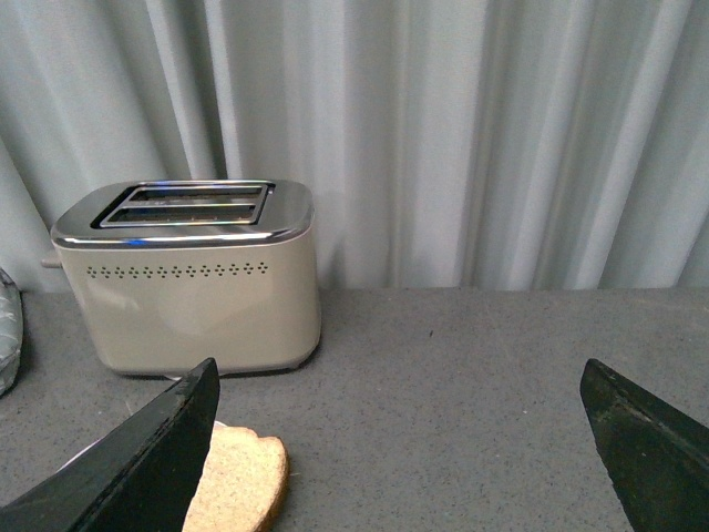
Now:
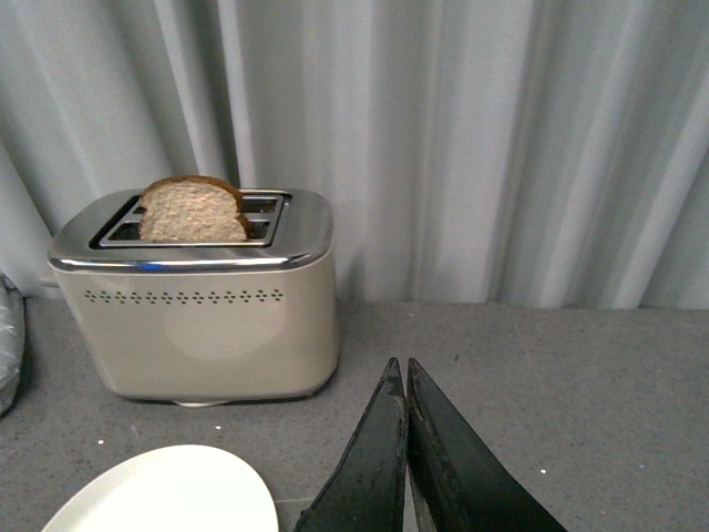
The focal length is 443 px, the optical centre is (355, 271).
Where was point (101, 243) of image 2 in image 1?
[101, 224]
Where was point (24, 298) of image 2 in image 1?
[21, 293]
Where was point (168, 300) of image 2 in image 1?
[163, 274]
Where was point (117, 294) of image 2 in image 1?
[117, 269]
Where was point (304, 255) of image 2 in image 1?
[286, 231]
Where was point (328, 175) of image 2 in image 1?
[309, 170]
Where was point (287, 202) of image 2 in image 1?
[271, 190]
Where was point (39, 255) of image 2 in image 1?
[36, 251]
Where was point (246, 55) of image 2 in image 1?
[232, 59]
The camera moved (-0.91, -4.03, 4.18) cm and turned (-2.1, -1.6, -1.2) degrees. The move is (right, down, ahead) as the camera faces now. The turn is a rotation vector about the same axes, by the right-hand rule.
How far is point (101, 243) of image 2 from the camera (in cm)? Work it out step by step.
In image 1: (101, 224)
Lens distortion: small
Without the rotation = (101, 224) rotated by (2.1, 1.6, 1.2) degrees = (117, 203)
Parallax in y = 203 - 243 = -40 px
Pixels from centre = 203 - 271 = -68 px
Depth = (focal length * move down - pixels from centre * move ahead) / parallax = (443 * (-4.03) - (-68) * 4.18) / (-40) = (-1785.29 - (-284.24)) / (-40) = -1501.05 / (-40) = 37.5 cm
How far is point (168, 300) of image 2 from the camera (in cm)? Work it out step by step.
In image 1: (163, 274)
Lens distortion: small
Without the rotation = (163, 274) rotated by (2.1, 1.6, 1.2) degrees = (178, 254)
Parallax in y = 254 - 300 = -46 px
Pixels from centre = 254 - 271 = -17 px
Depth = (focal length * move down - pixels from centre * move ahead) / parallax = (443 * (-4.03) - (-17) * 4.18) / (-46) = (-1785.29 - (-71.06)) / (-46) = -1714.23 / (-46) = 37.3 cm
